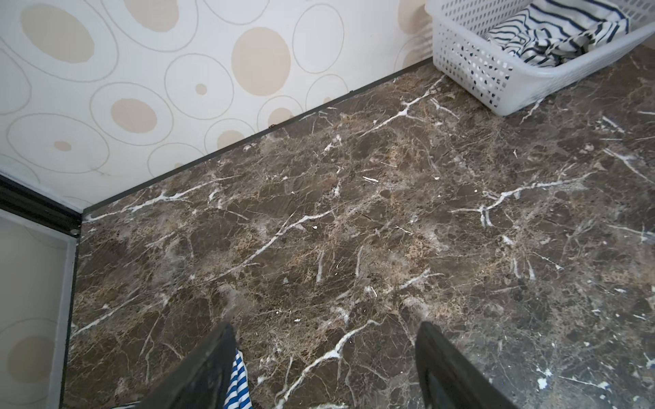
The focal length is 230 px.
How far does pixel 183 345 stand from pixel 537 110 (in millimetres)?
659

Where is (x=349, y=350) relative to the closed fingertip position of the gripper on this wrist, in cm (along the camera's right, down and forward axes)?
(2.9, 11.0, 17.2)

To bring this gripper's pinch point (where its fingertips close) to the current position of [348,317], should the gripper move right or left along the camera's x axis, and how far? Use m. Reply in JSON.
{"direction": "right", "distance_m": 0.030}

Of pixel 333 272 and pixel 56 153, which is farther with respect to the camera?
pixel 56 153

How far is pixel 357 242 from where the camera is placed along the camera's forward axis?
32.9 cm

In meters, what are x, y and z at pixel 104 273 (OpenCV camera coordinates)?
(-0.334, 0.100, 0.347)

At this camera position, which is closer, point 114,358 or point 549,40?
point 114,358

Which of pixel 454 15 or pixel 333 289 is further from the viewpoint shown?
pixel 454 15

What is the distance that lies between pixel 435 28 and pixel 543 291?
0.437m

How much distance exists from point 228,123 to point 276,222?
22.6cm

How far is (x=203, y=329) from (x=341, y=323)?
17.8 cm

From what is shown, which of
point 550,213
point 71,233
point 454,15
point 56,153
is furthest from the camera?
point 454,15

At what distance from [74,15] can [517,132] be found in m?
0.642

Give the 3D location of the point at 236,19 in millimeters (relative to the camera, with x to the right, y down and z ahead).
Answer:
(-130, -257, 340)

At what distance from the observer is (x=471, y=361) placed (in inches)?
9.86

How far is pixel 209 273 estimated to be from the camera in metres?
0.330

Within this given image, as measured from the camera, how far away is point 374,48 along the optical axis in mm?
475

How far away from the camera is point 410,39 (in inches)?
19.56

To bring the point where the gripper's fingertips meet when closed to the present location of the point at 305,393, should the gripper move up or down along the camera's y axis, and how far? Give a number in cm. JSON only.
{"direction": "down", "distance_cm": 14.5}

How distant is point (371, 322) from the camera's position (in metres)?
0.279

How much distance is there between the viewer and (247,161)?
42.5 centimetres

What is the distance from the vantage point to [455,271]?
296mm

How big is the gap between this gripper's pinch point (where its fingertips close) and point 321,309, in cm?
21.0

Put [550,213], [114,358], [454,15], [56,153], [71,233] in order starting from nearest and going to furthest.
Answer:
[114,358]
[550,213]
[56,153]
[71,233]
[454,15]

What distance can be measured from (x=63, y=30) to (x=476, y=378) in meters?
0.476

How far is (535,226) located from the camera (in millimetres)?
312

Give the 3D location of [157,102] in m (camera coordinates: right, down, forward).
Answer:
(-0.269, -0.154, 0.369)
